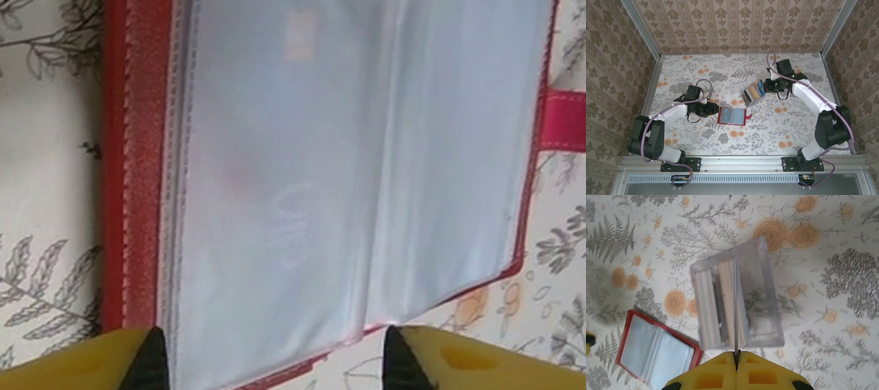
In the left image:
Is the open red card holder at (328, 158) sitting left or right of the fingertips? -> Pretty sure it's right.
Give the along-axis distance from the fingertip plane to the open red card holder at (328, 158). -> 68 mm along the approach axis.
